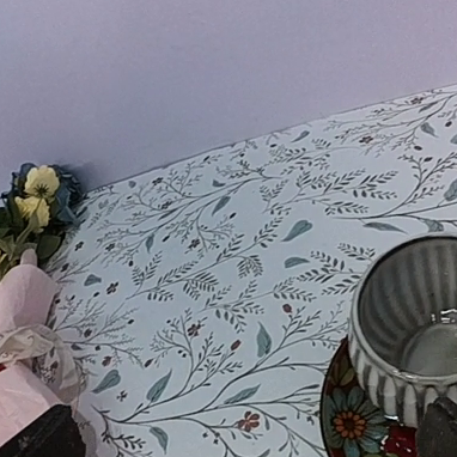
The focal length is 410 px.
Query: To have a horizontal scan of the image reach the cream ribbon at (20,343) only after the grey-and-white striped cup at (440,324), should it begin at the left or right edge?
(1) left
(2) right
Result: (2) right
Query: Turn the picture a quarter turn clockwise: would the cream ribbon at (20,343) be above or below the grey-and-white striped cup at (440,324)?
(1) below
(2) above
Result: (2) above
